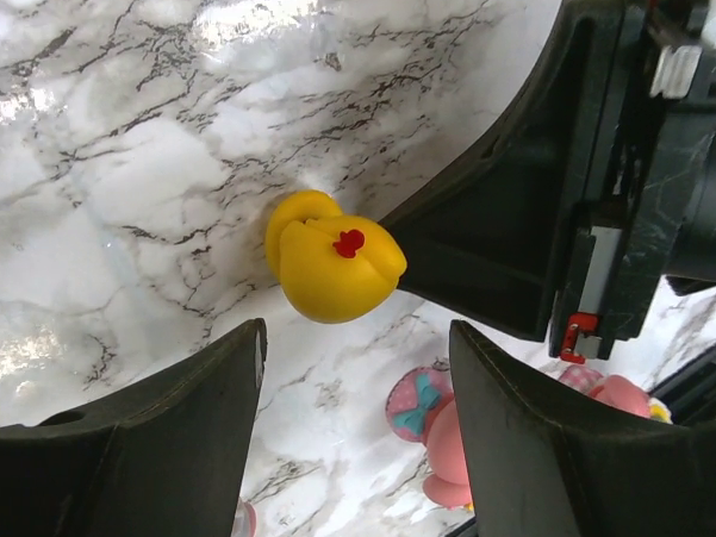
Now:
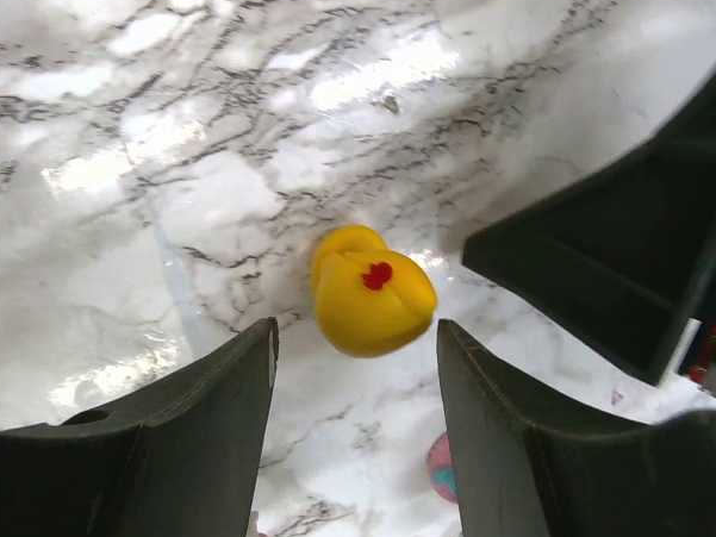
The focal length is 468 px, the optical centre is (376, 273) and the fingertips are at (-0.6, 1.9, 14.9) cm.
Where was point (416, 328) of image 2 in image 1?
[386, 291]
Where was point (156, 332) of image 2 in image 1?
[102, 321]
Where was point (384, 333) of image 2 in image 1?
[356, 300]
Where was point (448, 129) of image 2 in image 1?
[390, 85]
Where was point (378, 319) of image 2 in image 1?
[351, 286]
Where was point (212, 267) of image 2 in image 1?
[158, 245]
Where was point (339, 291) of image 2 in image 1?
[308, 261]
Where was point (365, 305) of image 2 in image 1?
[337, 274]
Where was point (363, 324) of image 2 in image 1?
[336, 292]
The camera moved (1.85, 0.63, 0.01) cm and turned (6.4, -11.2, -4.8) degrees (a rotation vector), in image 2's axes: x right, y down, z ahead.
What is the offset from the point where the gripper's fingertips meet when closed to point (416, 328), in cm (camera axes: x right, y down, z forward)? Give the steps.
Match in image 1: (386, 291)
Lens distortion: small
With the camera's turn undone = (386, 291) rotated by (-6.4, 11.2, 4.8) degrees = (476, 350)
Shift in x = 476 − 416 = 60 px
Pixels from centre = 476 − 376 = 100 px
Depth = (focal length × move right − pixels from centre × move ahead) ÷ shift = (468 × 1.85 − 100 × 0.01) ÷ 60 = (865.8 − 1) ÷ 60 = 864.8 ÷ 60 = 14.4 cm
Right of the camera = (x − centre x) × depth ÷ focal length = (416 − 376) × 14.4 ÷ 468 = 1.2 cm
Down from the camera = (y − centre y) × depth ÷ focal length = (328 − 273) × 14.4 ÷ 468 = 1.7 cm
From the fingertips = (right, down, depth) − fingertips = (1.2, 1.7, 14.4) − (-0.6, 1.9, 14.9) = (1.8, -0.2, -0.5) cm
Would the fingertips close on that exact spot? yes
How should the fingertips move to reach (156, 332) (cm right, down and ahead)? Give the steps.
Match in image 1: (102, 321)
Lens distortion: small
With the camera's turn undone = (102, 321) rotated by (-6.4, 11.2, 4.8) degrees = (206, 350)
Shift in x = 206 − 156 = 50 px
Pixels from centre = 206 − 376 = -170 px
Depth = (focal length × move right − pixels from centre × move ahead) ÷ shift = (468 × 1.85 − (-170) × 0.01) ÷ 50 = (865.8 − (-1.7)) ÷ 50 = 867.5 ÷ 50 = 17.4 cm
Right of the camera = (x − centre x) × depth ÷ focal length = (156 − 376) × 17.4 ÷ 468 = -8.2 cm
Down from the camera = (y − centre y) × depth ÷ focal length = (332 − 273) × 17.4 ÷ 468 = 2.2 cm
From the fingertips = (right, down, depth) − fingertips = (-8.2, 2.2, 17.4) − (-0.6, 1.9, 14.9) = (-7.6, 0.3, 2.5) cm
Would the fingertips close on that exact spot? no
